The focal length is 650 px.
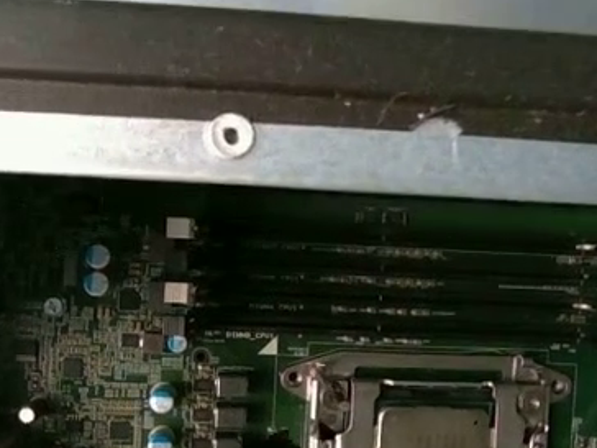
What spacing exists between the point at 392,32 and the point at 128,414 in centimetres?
18.1

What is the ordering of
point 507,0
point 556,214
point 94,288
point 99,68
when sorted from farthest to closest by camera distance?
point 507,0
point 556,214
point 94,288
point 99,68

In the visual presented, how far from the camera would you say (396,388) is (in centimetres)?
22.8

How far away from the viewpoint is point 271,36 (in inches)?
2.80

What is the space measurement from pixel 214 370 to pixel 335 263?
5.6 centimetres

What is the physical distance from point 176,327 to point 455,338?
0.323ft

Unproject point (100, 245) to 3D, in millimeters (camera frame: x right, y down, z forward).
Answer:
(-65, 7, 210)

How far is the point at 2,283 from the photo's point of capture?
8.28 inches

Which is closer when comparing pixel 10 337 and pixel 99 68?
pixel 99 68

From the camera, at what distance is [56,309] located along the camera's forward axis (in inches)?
8.35

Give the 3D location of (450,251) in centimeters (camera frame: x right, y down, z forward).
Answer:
(5.3, 1.0, 23.3)

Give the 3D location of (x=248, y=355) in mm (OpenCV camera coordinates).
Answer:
(-18, 46, 224)

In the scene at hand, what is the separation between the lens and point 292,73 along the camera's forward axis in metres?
0.072

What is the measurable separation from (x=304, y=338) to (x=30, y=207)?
10.4cm

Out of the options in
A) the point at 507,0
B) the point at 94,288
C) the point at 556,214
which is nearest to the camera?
the point at 94,288

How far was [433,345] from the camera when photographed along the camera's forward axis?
23.3 cm

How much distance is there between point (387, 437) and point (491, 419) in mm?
38

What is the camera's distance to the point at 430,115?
7.5 cm

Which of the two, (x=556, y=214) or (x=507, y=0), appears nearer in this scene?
(x=556, y=214)

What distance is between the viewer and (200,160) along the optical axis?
71mm

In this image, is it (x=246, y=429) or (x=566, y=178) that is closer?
(x=566, y=178)

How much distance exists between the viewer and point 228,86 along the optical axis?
7.1 centimetres
